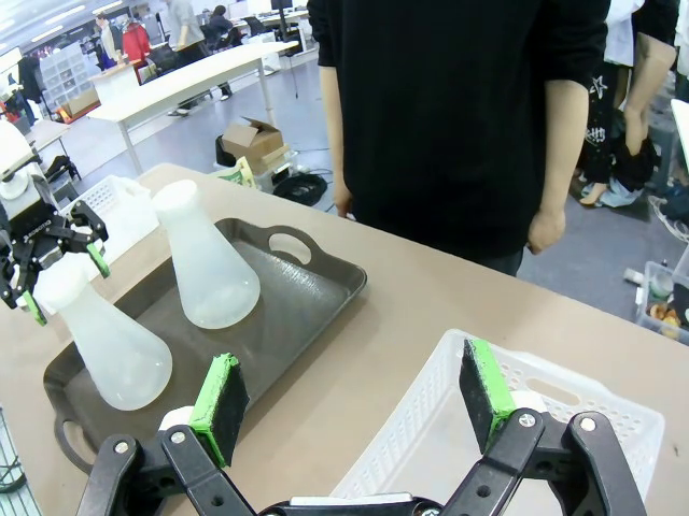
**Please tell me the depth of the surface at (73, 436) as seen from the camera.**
It's roughly 0.359m from the lens.

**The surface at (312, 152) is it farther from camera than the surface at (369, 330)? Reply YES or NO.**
YES

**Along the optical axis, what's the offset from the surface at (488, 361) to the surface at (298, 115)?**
Just about 3.104m.

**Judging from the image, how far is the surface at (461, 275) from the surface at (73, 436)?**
Around 0.527m, point to point.

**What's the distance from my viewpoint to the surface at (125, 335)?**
I'd estimate 0.363m.

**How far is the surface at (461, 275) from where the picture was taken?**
The surface at (461, 275) sits about 0.478m away.

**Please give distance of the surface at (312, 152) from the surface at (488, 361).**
approx 2.677m

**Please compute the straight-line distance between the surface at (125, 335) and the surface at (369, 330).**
~0.270m

